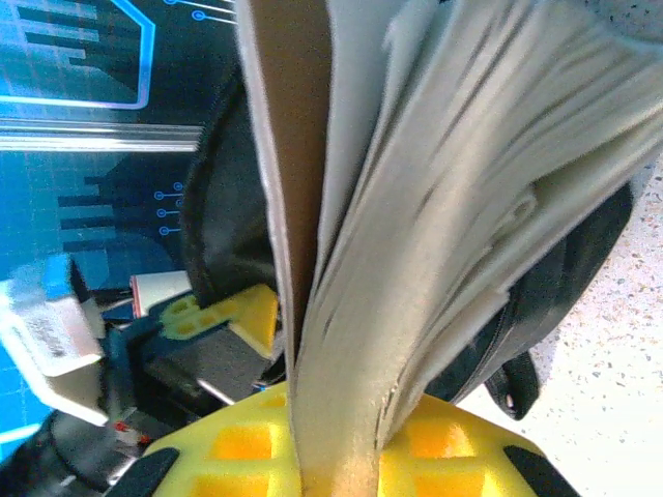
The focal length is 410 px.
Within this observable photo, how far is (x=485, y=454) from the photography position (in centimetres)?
6.1

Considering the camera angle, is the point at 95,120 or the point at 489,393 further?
the point at 95,120

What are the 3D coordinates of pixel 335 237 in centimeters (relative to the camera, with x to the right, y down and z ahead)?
(0.0, -0.2, 5.4)

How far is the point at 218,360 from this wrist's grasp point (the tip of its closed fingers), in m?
0.136

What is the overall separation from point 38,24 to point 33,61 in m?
0.083

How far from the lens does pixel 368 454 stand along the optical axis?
0.065m

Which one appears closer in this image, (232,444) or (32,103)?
(232,444)

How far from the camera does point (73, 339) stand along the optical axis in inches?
6.94

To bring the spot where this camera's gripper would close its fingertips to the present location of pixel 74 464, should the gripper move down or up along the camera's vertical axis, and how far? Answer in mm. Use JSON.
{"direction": "down", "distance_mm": 73}

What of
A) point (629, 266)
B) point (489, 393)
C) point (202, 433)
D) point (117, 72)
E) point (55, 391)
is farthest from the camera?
point (117, 72)

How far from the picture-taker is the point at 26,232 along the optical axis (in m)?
0.696

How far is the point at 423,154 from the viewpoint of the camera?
1.95 inches

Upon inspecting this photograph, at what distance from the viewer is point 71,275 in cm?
18.1

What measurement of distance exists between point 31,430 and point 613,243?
0.806 meters

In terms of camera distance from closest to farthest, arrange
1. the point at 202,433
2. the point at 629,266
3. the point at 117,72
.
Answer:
the point at 202,433 < the point at 629,266 < the point at 117,72

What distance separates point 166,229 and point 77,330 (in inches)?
26.18

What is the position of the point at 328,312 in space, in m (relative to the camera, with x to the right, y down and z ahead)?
(-0.001, 0.008, 0.057)

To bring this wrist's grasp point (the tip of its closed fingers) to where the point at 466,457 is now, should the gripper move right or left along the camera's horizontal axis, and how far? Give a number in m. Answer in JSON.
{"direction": "right", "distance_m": 0.019}

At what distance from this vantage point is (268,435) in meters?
0.071

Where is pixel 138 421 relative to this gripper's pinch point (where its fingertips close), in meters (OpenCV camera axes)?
(-0.089, 0.042, 0.088)

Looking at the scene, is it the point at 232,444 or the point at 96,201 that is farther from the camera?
the point at 96,201

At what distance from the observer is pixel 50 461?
205 mm

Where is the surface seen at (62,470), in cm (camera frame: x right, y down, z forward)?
(-13.7, 11.0, 20.3)

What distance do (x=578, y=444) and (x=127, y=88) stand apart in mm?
767

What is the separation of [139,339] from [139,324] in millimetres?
12

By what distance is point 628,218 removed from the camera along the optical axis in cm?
19.6

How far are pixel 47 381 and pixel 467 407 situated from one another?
0.270 m
